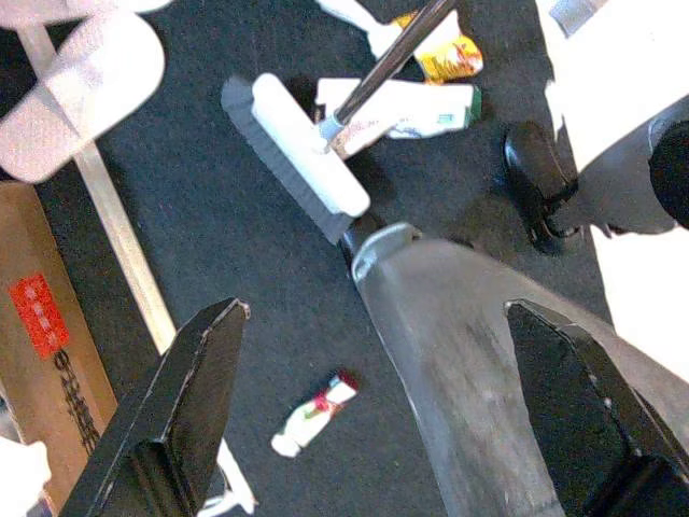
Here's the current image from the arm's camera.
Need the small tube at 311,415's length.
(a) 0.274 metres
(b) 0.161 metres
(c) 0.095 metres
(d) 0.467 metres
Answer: b
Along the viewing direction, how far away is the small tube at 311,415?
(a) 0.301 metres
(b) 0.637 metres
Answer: b
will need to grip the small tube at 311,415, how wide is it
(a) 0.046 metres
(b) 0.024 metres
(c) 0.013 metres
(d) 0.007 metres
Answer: a
